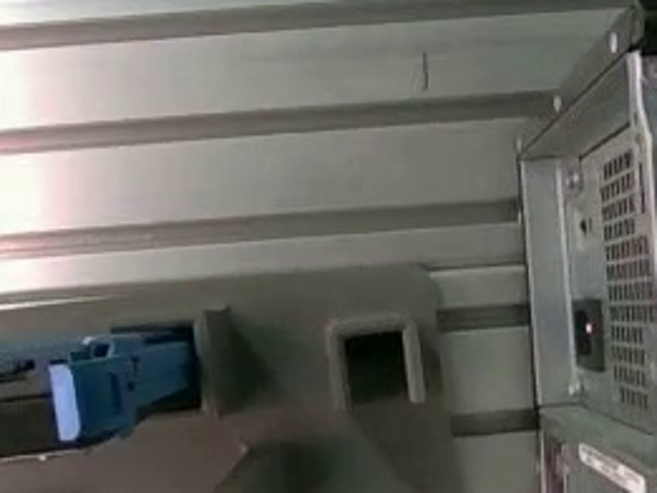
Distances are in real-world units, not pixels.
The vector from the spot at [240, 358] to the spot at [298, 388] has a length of 2.4 centimeters.
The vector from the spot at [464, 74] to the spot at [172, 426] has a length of 17.2 centimeters.
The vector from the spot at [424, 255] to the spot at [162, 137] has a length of 10.9 centimeters.
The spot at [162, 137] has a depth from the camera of 38.6 centimeters.
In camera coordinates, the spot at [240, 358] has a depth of 37.3 centimeters.
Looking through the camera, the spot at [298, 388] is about 37.1 centimeters away.
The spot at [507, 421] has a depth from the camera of 37.5 centimeters.
